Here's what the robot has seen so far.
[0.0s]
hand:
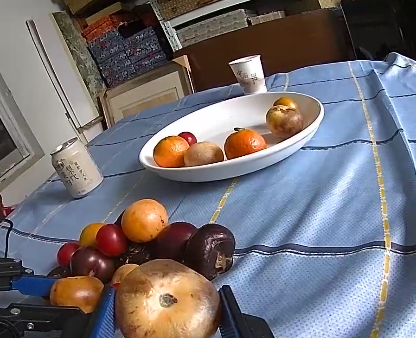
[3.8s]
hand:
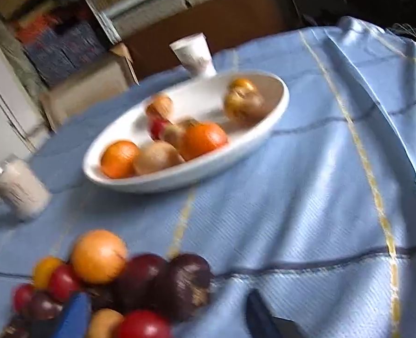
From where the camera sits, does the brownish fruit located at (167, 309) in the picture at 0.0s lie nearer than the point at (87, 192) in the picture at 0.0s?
Yes

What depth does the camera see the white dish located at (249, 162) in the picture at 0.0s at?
About 10.9 inches.

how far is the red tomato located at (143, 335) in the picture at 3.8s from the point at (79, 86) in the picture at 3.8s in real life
Roughly 62.2 inches.

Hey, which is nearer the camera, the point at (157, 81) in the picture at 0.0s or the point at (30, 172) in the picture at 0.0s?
The point at (30, 172) in the picture at 0.0s is nearer the lens.

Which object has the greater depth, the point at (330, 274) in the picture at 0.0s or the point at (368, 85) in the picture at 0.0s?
The farther one is the point at (368, 85) in the picture at 0.0s.

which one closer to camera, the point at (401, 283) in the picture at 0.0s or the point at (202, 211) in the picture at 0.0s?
Should be the point at (401, 283) in the picture at 0.0s.

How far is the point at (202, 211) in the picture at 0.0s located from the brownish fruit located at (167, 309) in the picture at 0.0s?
About 7.3 inches apart.

